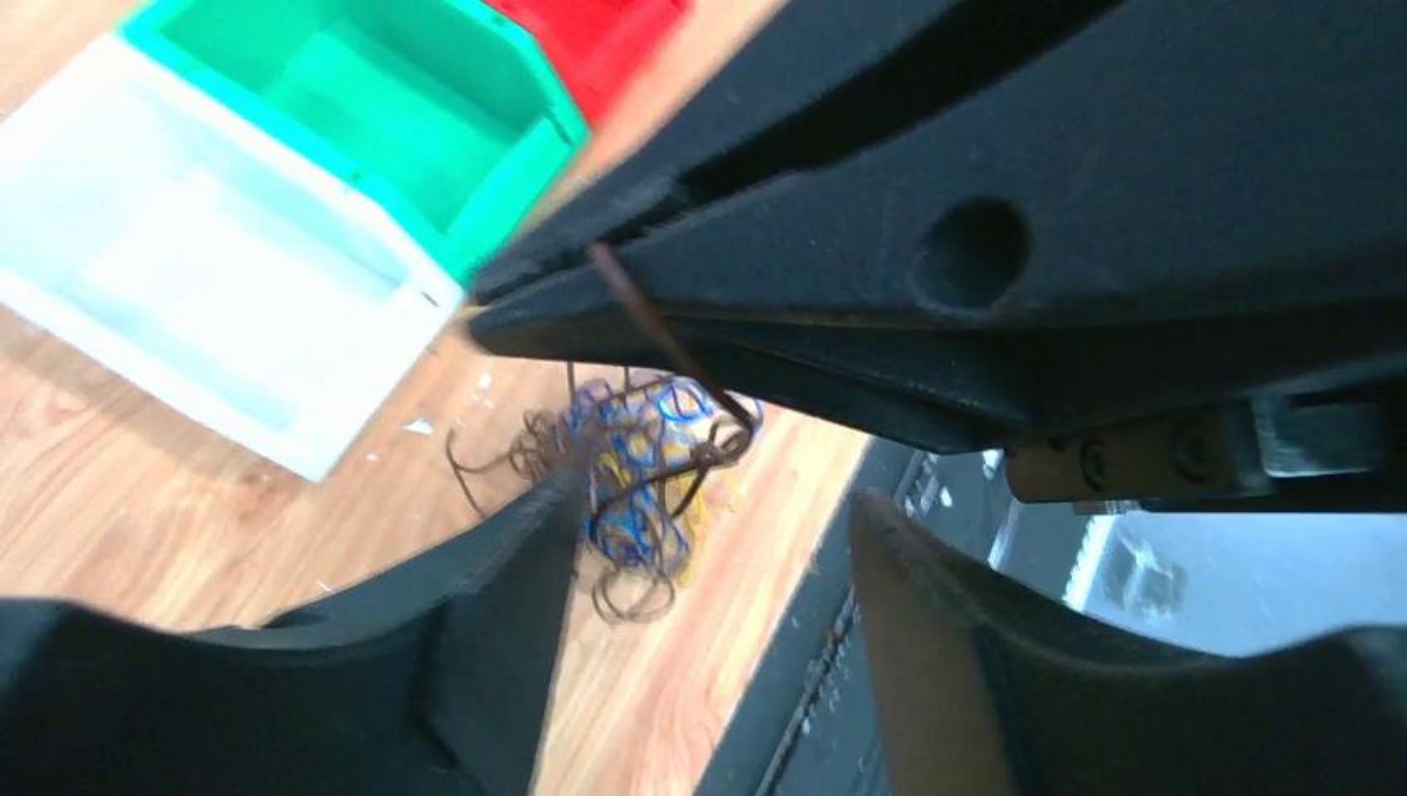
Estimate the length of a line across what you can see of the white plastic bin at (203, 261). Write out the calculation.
True size ≈ 12.1 cm
Opposite edges: (125, 377), (276, 143)
Size in the image = √((276 − 125)² + (377 − 143)²) = 278 px
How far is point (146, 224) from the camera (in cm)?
37.6
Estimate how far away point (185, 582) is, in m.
0.34
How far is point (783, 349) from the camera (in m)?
0.09
